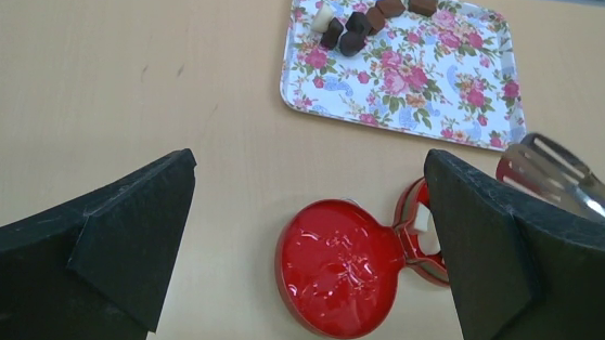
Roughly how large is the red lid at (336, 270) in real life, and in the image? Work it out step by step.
True size: about 10.8 cm
Edge pixels: (316, 331), (357, 207)
Size in the image = sqrt((357 - 316)^2 + (331 - 207)^2) = 131 px
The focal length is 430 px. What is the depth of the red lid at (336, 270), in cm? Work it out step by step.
Depth = focal length * true size / size in the image = 430 * 10.8 / 131 = 35.5 cm
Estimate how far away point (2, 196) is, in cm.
33.3
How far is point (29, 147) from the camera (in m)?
0.354
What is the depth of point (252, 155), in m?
0.406
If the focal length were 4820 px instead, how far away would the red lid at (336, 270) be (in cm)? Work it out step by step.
Depth = focal length * true size / size in the image = 4820 * 10.8 / 131 = 397.4 cm
